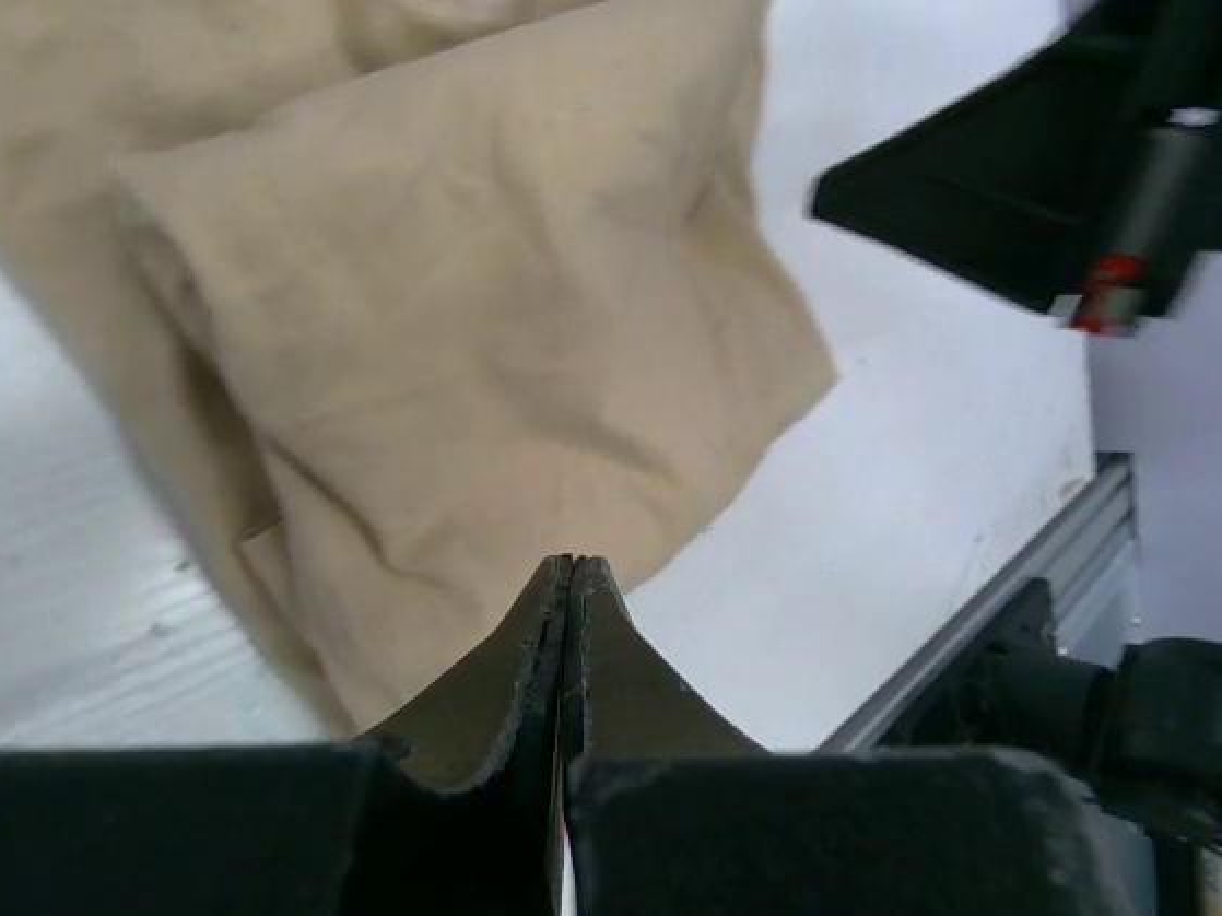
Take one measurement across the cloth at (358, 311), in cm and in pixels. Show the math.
Real size ≈ 22.7 cm
Edge pixels: (42, 311), (807, 311)
Apparent size = 807 - 42 = 765 px
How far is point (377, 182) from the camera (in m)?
0.175
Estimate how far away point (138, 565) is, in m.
0.192
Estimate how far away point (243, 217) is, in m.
0.162
